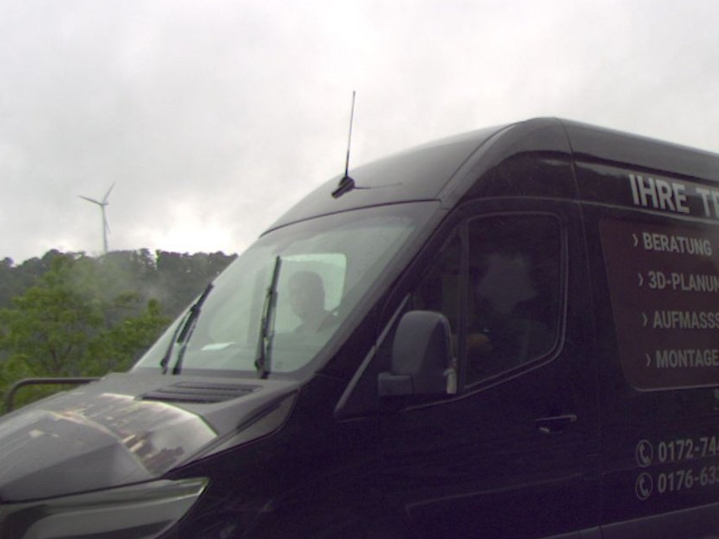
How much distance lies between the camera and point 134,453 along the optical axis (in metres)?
3.13

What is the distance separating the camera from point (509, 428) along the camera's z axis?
10.4ft

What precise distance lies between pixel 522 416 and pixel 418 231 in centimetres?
110

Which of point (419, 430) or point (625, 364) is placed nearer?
point (419, 430)

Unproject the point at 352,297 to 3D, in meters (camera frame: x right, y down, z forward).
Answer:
(-0.03, 0.15, 4.69)

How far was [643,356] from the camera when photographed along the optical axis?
12.6 feet

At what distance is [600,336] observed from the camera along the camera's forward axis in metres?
3.81

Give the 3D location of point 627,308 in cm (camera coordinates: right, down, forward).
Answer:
(121, 16, 380)

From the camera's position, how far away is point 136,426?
326 centimetres

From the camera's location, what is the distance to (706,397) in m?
4.02

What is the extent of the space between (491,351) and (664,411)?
3.02ft

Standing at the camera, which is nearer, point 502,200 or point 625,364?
point 502,200

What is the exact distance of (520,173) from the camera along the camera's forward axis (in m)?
3.71

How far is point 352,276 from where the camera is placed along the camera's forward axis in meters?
4.79

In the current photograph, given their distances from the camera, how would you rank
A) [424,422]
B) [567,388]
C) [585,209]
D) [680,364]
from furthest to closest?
[680,364] → [585,209] → [567,388] → [424,422]

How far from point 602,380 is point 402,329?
141cm

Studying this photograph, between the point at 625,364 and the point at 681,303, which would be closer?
the point at 625,364

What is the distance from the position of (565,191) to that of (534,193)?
34cm

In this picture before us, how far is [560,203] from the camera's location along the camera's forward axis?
3724 millimetres

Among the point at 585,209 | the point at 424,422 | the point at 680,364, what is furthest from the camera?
the point at 680,364

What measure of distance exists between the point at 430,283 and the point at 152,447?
2.36m

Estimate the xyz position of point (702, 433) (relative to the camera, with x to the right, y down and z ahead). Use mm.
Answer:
(1676, 761, 4000)

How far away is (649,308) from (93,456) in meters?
2.47
